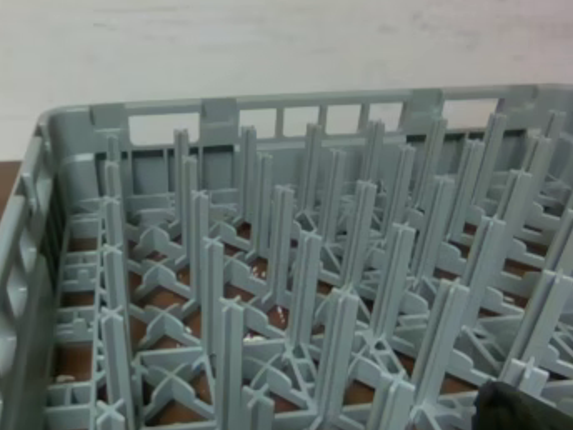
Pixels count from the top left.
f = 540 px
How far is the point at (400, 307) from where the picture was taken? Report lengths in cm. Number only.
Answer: 36.4
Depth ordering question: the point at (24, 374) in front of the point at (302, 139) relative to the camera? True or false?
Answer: True.
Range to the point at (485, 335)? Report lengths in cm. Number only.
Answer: 35.2
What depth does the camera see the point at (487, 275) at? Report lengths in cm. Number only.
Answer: 34.2
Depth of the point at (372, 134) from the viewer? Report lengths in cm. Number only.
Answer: 47.1
